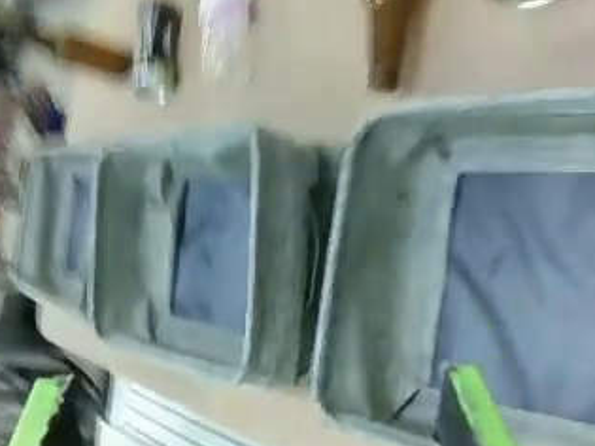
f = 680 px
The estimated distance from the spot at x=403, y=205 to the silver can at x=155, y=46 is 0.48 m.
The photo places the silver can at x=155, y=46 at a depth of 0.86 m.
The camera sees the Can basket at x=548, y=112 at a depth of 0.39 m.
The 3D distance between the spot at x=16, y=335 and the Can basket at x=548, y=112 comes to 2.23 m.
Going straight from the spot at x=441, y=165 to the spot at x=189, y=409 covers 0.42 m.
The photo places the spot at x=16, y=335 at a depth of 2.25 m.
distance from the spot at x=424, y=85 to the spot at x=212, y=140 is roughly 0.19 m
